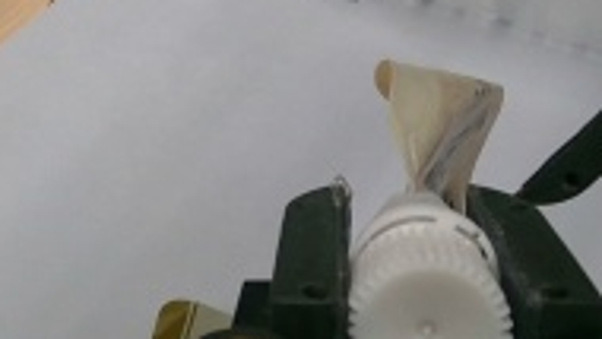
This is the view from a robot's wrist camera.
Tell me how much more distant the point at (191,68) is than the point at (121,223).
Around 6.8 cm deeper.

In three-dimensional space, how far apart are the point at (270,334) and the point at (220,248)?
Roughly 25.2 cm.

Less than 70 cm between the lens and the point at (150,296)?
yes

